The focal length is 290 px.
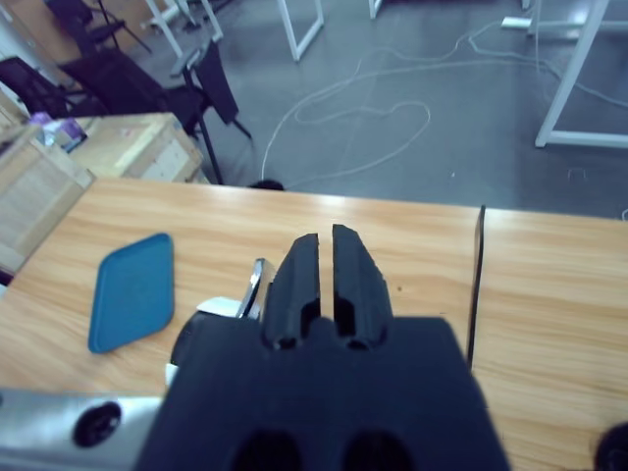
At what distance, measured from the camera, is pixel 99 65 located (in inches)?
55.67

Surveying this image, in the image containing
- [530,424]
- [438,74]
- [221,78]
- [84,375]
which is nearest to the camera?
[530,424]

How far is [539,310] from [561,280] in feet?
0.21

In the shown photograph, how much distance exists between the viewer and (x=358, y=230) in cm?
55.4

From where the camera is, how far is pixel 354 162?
177.3 cm

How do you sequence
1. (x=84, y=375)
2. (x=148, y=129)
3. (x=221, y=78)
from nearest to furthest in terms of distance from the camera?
1. (x=84, y=375)
2. (x=148, y=129)
3. (x=221, y=78)

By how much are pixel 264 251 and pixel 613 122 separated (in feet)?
6.75

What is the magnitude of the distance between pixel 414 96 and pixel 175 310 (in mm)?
2086

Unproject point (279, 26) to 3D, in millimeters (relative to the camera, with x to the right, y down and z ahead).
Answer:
(-475, -2474, 3203)

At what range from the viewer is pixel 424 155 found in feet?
5.51

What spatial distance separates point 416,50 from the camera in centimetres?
233.0

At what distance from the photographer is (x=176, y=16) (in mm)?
3781

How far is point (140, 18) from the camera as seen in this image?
360.0 centimetres

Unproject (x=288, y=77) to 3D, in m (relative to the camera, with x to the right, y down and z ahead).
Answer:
(-0.288, -1.500, 2.531)

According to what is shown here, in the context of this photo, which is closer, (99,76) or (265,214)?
(265,214)

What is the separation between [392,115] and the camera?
76.55 inches

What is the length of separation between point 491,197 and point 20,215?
6.108 ft

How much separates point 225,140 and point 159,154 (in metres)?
0.92

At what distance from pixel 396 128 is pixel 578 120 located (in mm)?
984

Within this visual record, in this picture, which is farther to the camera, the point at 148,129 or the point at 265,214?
the point at 148,129

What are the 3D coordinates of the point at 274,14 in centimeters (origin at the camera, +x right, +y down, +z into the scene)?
(-56.9, -280.1, 343.7)

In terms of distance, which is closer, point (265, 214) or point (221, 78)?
point (265, 214)

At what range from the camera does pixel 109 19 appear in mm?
3294
